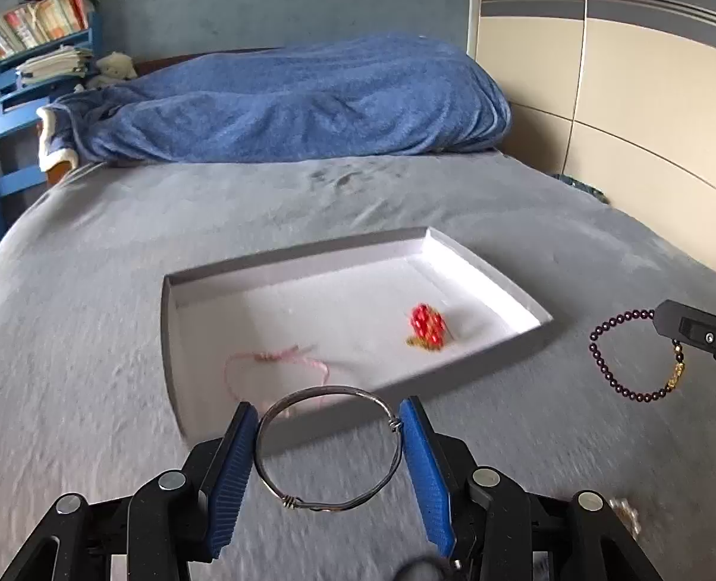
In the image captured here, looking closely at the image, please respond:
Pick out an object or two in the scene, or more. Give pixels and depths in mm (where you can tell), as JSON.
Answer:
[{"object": "blue shelf", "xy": [4, 106]}, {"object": "thin silver wire bangle", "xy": [329, 505]}, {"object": "pink string bracelet", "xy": [272, 364]}, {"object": "blue blanket", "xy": [295, 100], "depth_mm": 899}]

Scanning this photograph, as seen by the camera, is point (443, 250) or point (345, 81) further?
point (345, 81)

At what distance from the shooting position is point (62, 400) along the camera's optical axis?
0.20 m

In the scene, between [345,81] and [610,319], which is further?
[345,81]

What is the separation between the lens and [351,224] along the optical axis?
51.0cm

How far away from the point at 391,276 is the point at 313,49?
1.14 m

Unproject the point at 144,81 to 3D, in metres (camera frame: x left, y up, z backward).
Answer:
(0.711, 0.743, -0.955)

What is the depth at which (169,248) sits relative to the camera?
425 millimetres

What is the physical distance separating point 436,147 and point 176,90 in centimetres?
83.8

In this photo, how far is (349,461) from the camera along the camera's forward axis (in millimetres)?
201

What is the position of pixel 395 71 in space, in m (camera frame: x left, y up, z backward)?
(-0.125, 0.676, -0.983)

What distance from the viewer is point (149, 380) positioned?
0.24 m

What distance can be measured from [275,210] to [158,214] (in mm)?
194

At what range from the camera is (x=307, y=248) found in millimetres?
359

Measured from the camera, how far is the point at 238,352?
27.3cm

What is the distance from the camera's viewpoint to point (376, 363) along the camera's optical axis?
0.27 m

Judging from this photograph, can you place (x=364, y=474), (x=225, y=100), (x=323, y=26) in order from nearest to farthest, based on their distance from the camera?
(x=364, y=474), (x=225, y=100), (x=323, y=26)

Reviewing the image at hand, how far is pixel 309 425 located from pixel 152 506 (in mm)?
146
